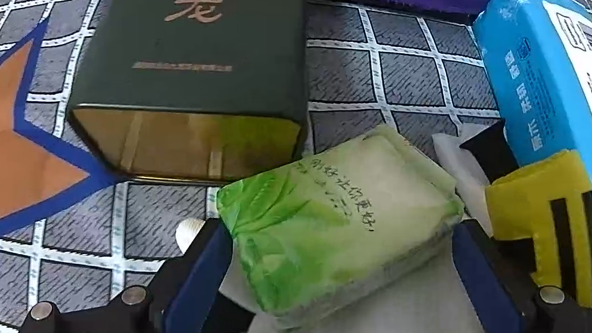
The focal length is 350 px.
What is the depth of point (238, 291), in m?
0.110
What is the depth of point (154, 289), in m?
0.070
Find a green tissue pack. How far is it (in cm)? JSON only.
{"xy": [324, 229], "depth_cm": 10.4}
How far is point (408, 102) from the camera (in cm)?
19.2
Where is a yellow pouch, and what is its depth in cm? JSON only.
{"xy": [543, 205], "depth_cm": 9.3}
